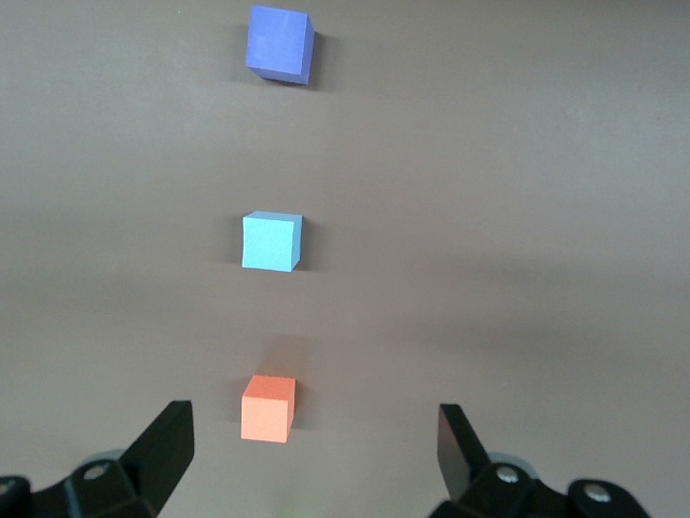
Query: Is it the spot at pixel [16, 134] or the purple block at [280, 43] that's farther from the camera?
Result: spot at pixel [16, 134]
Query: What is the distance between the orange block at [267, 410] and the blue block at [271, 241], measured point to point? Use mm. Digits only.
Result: 227
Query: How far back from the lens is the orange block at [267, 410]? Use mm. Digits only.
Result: 543
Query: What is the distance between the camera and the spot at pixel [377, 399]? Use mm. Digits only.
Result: 599
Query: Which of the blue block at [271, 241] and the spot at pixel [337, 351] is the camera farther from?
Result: spot at pixel [337, 351]
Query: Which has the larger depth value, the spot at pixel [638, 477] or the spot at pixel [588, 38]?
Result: spot at pixel [638, 477]
